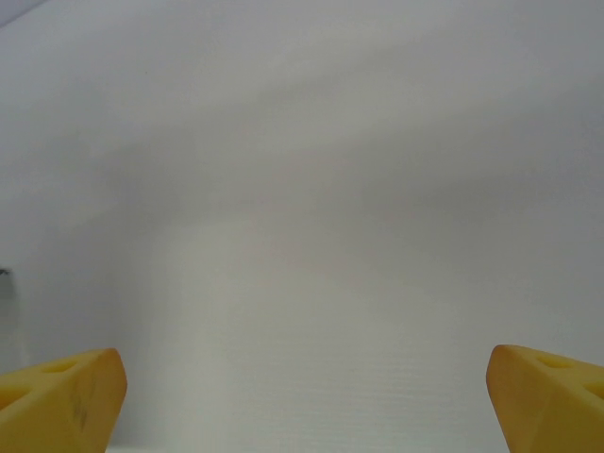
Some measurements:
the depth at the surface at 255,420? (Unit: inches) 9.2 inches
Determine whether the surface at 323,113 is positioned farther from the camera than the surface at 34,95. no
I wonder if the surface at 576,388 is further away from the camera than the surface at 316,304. no
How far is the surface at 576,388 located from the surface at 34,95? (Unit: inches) 24.0 inches
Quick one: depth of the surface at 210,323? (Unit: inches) 10.6 inches
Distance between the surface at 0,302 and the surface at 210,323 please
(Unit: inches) 10.8 inches
